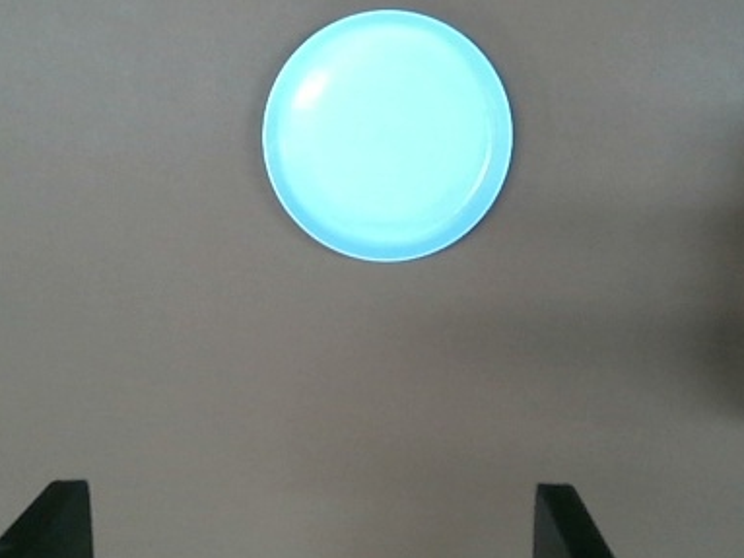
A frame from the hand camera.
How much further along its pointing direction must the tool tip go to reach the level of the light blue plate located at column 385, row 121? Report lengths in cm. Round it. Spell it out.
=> forty-two centimetres
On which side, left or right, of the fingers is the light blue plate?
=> right
